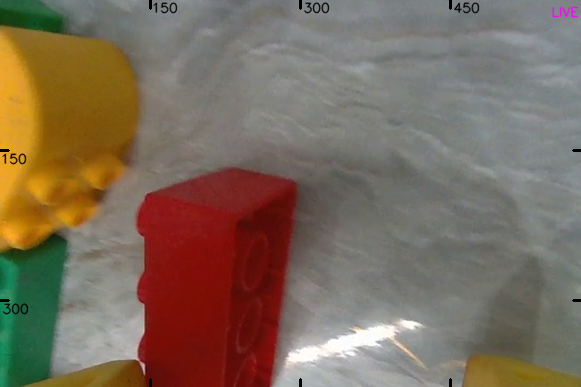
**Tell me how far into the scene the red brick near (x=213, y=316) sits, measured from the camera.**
8.2 cm.

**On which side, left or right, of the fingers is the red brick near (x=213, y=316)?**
Left.

